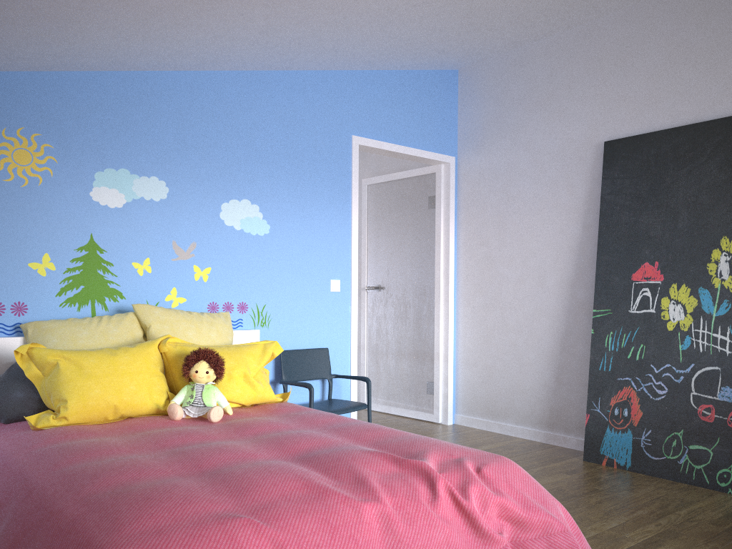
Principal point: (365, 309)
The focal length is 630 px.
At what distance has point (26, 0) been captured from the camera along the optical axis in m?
2.26

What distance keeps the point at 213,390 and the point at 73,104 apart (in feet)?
5.48

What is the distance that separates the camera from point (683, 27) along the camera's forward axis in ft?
12.1

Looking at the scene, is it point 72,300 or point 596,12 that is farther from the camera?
point 596,12

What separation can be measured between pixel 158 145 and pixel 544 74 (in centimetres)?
266

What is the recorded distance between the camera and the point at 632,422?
3722 millimetres

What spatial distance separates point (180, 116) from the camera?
11.8 ft

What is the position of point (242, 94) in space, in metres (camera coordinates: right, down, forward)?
(-0.75, -1.31, 3.84)

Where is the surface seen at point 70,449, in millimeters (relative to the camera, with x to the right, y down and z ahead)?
(-1039, 494, 2224)

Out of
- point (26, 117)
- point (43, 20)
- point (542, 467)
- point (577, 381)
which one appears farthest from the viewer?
point (577, 381)

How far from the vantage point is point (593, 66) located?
13.5 feet

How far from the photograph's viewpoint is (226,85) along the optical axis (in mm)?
3771

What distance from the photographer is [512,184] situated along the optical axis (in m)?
4.63

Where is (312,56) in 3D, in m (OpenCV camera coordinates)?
(-0.32, -1.51, 3.78)

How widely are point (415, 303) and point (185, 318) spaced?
236 cm

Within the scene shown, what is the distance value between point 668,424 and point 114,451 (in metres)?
2.92

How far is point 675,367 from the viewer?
140 inches

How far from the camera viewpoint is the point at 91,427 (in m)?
2.60

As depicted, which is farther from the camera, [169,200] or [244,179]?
[244,179]

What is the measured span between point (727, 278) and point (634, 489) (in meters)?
1.23

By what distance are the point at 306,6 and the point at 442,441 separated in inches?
79.1

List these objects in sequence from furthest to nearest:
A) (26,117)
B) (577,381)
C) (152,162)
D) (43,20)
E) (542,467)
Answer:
(577,381) > (542,467) > (152,162) > (26,117) > (43,20)

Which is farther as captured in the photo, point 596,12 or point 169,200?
point 596,12
